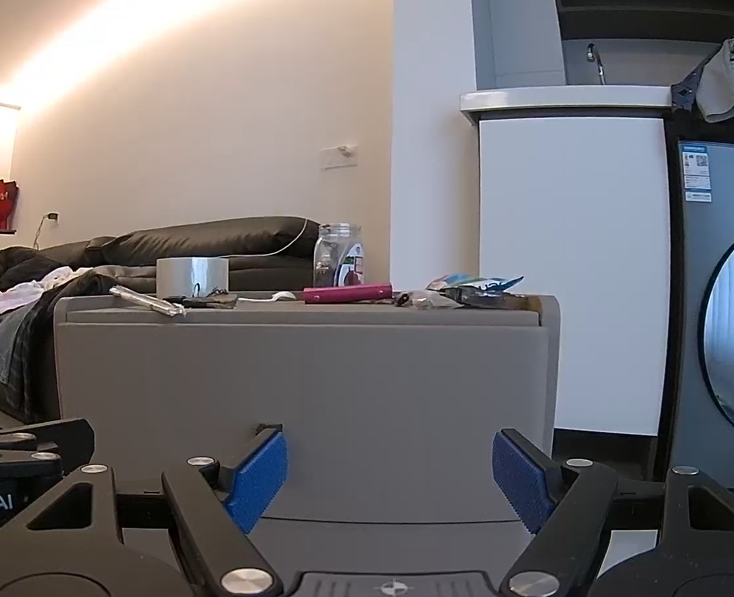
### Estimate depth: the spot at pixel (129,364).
35.5 cm

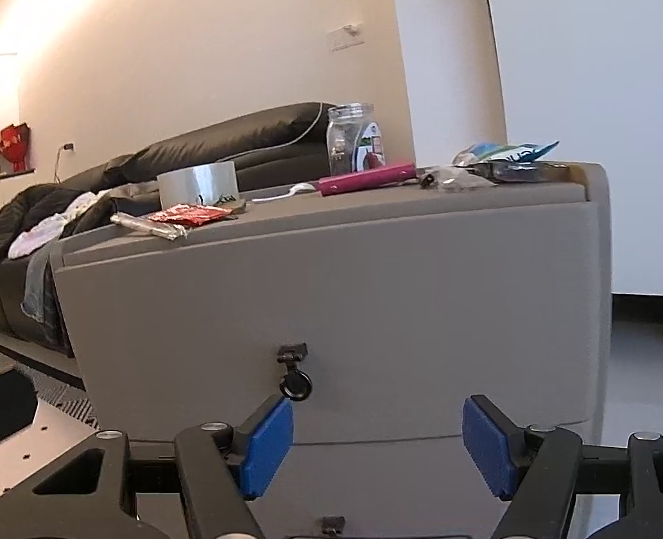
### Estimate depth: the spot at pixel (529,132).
95.0 cm

